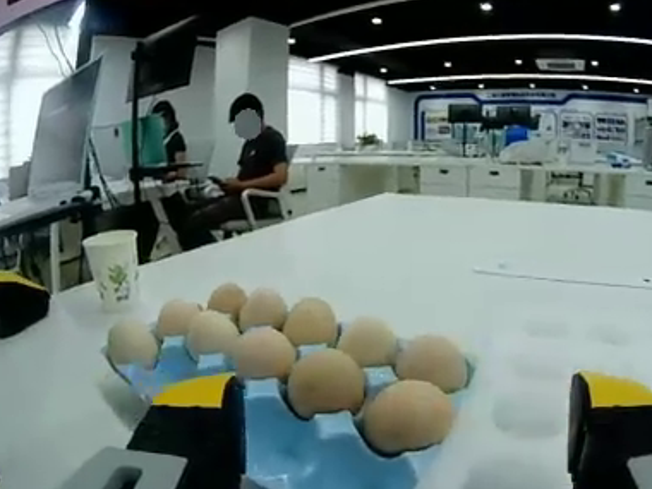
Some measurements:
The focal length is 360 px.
which is deeper point (412, 457) or the paper cup
paper cup
Do you have the blue egg tray in sight? Write 1 for yes and 0 for no.
1
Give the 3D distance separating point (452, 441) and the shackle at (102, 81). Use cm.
not visible
